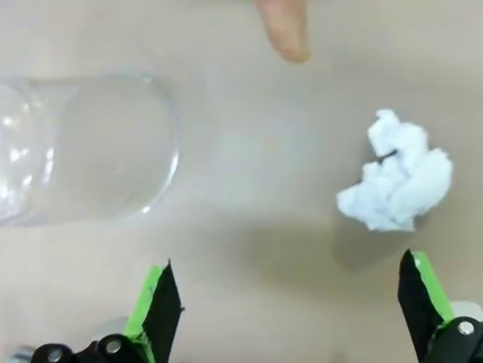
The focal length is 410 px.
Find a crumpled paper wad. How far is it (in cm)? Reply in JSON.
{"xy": [397, 172], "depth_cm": 18.8}
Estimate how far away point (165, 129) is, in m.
0.222
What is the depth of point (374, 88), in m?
0.219
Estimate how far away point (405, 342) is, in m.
0.225
